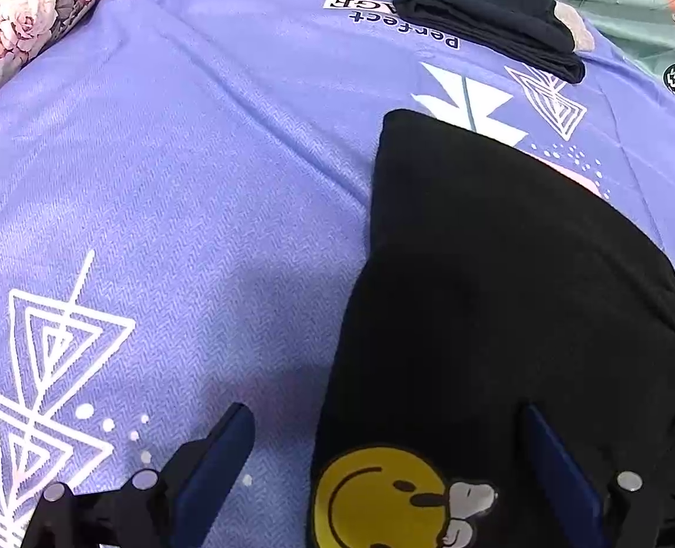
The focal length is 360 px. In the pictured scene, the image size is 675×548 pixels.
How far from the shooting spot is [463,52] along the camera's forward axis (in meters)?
0.271

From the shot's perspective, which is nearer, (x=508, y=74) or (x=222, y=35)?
(x=222, y=35)

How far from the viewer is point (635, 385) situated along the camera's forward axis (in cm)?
10.8

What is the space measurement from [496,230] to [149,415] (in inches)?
5.91

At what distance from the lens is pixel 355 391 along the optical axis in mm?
105

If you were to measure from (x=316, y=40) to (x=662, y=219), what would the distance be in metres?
0.366

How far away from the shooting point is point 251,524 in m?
0.101

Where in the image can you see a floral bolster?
[2,21]

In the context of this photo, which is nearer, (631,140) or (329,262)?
(329,262)

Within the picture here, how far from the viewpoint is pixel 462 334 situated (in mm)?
108

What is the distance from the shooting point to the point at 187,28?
23.2 centimetres

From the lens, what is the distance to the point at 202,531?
0.070m

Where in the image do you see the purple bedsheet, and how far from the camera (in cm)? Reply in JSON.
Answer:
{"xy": [151, 168], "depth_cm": 17.5}

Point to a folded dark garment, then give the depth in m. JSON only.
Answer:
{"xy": [487, 10], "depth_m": 0.255}

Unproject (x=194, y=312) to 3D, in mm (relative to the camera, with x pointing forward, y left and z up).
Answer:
(144, 61, -15)

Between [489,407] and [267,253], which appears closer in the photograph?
[489,407]

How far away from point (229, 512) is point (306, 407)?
0.051 metres

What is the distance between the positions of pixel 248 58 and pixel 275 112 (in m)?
0.073

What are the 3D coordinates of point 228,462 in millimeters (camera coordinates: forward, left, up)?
(94, 34, -54)

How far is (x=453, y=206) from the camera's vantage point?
0.130 metres
